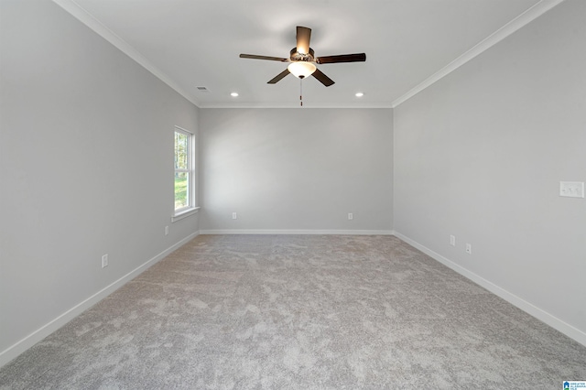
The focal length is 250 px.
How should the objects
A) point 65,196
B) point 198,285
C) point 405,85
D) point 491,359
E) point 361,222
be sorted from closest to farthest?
point 491,359 → point 65,196 → point 198,285 → point 405,85 → point 361,222

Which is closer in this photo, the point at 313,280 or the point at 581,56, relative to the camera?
the point at 581,56

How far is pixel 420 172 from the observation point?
13.1 ft

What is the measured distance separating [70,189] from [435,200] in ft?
13.6

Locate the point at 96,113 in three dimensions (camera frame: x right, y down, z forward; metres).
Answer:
(-1.81, -0.75, 2.30)

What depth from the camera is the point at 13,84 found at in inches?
62.9

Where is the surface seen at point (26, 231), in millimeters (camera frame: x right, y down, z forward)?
(-1808, 245, 1691)

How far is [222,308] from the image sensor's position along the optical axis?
2209 millimetres

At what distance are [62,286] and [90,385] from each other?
98 centimetres

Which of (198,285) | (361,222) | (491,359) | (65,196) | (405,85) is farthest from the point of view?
(361,222)

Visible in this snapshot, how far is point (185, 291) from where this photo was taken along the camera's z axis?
8.34ft

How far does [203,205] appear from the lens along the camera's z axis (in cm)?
502

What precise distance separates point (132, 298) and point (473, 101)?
412 cm

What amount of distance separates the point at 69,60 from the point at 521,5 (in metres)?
3.70

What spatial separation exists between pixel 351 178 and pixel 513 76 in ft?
9.62

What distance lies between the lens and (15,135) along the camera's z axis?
1.61m

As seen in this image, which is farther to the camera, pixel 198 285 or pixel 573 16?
pixel 198 285

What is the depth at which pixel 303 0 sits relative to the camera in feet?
6.50

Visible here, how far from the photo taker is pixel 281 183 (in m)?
5.00

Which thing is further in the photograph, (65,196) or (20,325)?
(65,196)

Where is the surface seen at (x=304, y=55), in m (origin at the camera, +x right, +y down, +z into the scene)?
(0.11, -1.30, 2.33)

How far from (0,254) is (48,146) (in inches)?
31.1

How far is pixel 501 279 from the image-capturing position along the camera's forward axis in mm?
2438
